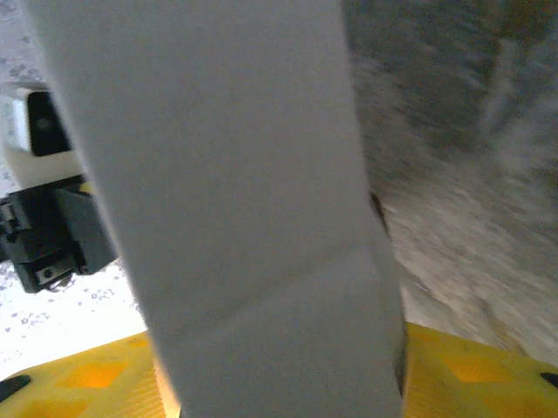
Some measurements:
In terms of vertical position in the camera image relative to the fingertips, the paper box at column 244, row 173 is further up.
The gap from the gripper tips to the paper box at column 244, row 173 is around 5.8 centimetres.
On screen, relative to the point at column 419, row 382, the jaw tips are higher.
